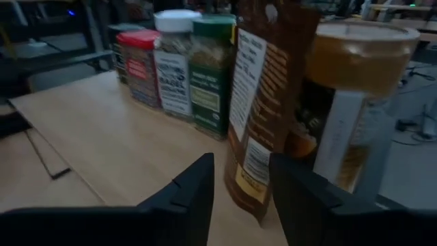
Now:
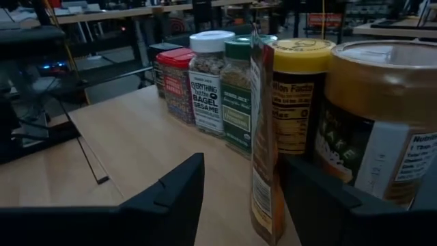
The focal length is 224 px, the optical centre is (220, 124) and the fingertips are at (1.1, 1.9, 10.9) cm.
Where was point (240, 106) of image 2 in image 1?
[209, 86]
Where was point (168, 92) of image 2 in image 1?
[132, 76]
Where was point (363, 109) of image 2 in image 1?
[327, 79]
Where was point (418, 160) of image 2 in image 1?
[370, 124]
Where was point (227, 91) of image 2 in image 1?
[195, 72]
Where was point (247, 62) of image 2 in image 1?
[215, 41]
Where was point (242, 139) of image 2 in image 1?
[211, 119]
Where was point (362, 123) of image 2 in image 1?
[325, 92]
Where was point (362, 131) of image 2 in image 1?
[325, 99]
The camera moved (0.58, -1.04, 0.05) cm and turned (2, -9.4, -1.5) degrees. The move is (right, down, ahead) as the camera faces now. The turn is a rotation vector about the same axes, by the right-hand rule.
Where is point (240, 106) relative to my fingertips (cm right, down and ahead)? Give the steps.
In image 1: (209, 86)
Lens distortion: small
With the camera's turn undone = (209, 86) rotated by (-2, 9.4, 1.5) degrees = (247, 94)
Parallax in y = 94 - 106 = -12 px
Pixels from centre = 94 - 124 = -30 px
Depth = (focal length · move down - pixels from centre · move ahead) / parallax = (224 · (-1.04) - (-30) · 0.05) / (-12) = (-232.96 - (-1.5)) / (-12) = -231.46 / (-12) = 19.3 cm
Right of the camera = (x - centre x) · depth / focal length = (240 - 220) · 19.3 / 224 = 1.7 cm
Down from the camera = (y - centre y) · depth / focal length = (106 - 124) · 19.3 / 224 = -1.6 cm
From the fingertips = (right, down, depth) - fingertips = (1.7, -1.6, 19.3) - (1.1, 1.9, 10.9) = (0.6, -3.5, 8.4) cm
Between the fingers? no
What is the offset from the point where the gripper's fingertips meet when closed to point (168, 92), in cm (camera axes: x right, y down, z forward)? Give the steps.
In image 1: (132, 76)
Lens distortion: small
With the camera's turn undone = (132, 76) rotated by (-2, 9.4, 1.5) degrees = (174, 85)
Parallax in y = 85 - 92 = -7 px, too small to triangulate
Depth ≈ 28.7 cm
Right of the camera = (x - centre x) · depth / focal length = (168 - 220) · 28.7 / 224 = -6.7 cm
Down from the camera = (y - centre y) · depth / focal length = (92 - 124) · 28.7 / 224 = -4.1 cm
From the fingertips = (right, down, depth) - fingertips = (-6.7, -4.1, 28.7) - (1.1, 1.9, 10.9) = (-7.8, -6.0, 17.8) cm
Between the fingers? no
